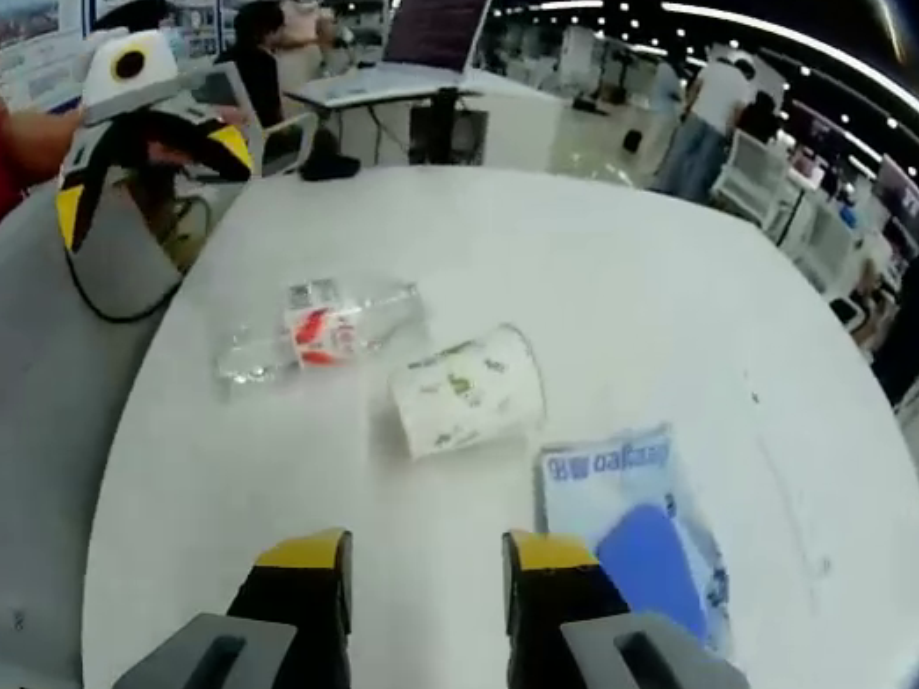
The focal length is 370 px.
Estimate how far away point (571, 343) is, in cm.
30.2
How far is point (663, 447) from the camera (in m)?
0.209
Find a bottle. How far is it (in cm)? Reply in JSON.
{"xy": [315, 331], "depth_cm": 23.9}
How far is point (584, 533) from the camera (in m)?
0.191
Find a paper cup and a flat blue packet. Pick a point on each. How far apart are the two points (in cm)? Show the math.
Paper cup: pixel (466, 391), depth ~ 19.7 cm
Flat blue packet: pixel (636, 528), depth ~ 18.5 cm
Gap in the image plane ~ 13.6 cm
Depth gap = 19.7 - 18.5 = 1.2 cm
Total distance = sqrt(gap in the image plane**2 + depth gap**2) = sqrt(13.6**2 + 1.2**2) = 13.7 cm
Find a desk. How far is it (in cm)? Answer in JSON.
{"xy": [593, 257], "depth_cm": 40.0}
